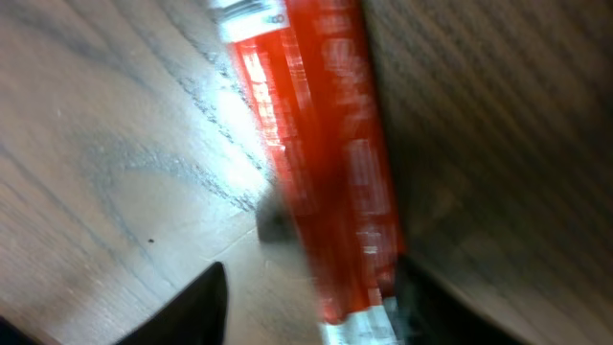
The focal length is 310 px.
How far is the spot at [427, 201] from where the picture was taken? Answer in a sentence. In this image, the depth of the spot at [427, 201] is roughly 85 millimetres.
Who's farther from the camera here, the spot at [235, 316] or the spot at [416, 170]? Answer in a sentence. Of the two, the spot at [235, 316] and the spot at [416, 170], the farther is the spot at [235, 316].
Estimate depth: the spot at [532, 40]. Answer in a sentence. The spot at [532, 40] appears at a camera distance of 64 millimetres.
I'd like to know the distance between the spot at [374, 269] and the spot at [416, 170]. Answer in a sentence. The straight-line distance between the spot at [374, 269] and the spot at [416, 170] is 31 millimetres.
